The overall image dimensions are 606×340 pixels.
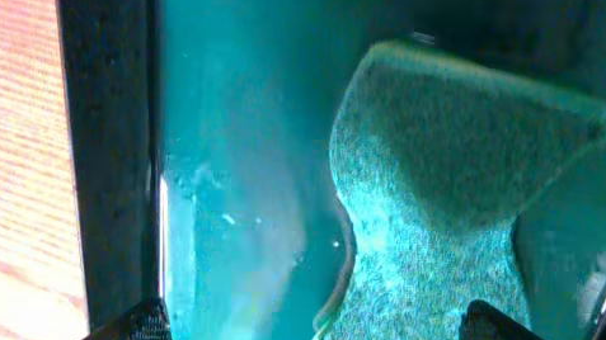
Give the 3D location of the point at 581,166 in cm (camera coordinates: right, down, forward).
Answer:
(8.9, -0.1, 12.8)

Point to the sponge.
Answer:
[452,201]

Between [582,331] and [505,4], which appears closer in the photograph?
[505,4]

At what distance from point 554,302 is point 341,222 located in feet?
0.269

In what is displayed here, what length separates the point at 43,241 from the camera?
0.221 meters

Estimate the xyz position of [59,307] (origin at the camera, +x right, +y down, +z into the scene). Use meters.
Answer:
(-0.138, 0.078, 0.234)

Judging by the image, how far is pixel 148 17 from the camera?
0.512 feet

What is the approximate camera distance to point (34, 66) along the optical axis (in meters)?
0.187

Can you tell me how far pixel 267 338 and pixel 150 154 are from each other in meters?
0.098

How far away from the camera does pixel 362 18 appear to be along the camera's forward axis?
134 millimetres

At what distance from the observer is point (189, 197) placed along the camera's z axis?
17.8 centimetres

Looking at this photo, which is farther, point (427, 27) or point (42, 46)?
point (42, 46)

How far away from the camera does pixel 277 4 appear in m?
0.141

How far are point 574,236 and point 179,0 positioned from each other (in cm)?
16.1

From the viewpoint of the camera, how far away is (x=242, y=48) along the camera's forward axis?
15.0cm

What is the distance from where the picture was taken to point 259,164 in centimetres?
16.2

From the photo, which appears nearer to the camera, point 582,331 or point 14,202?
point 582,331

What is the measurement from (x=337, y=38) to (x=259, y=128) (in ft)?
0.145
